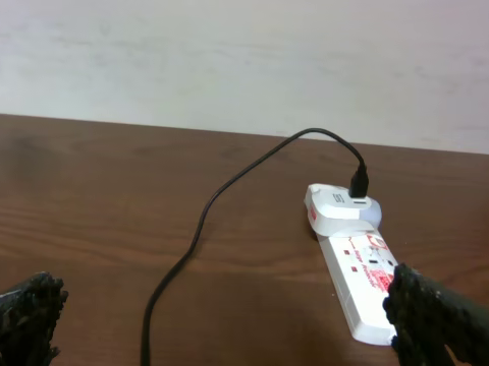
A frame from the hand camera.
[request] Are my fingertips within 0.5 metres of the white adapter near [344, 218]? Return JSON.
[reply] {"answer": true}
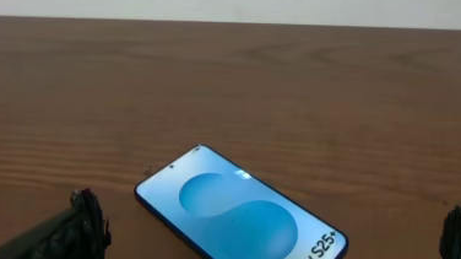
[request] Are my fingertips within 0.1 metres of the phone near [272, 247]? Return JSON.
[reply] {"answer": false}
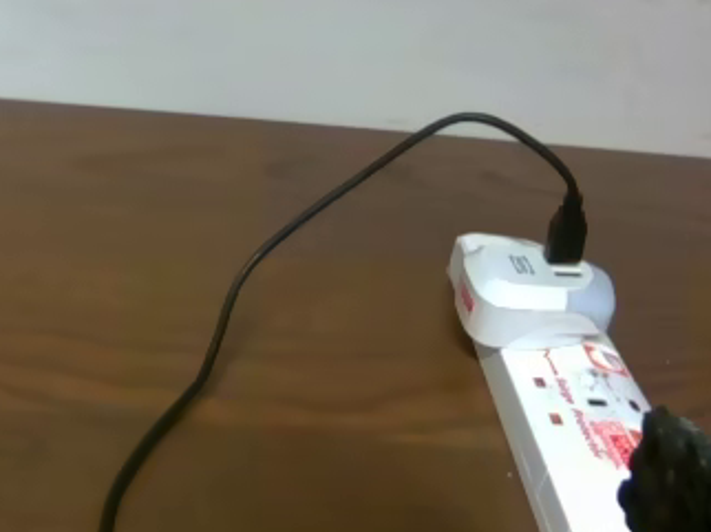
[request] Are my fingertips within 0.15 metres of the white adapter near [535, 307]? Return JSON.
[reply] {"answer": false}
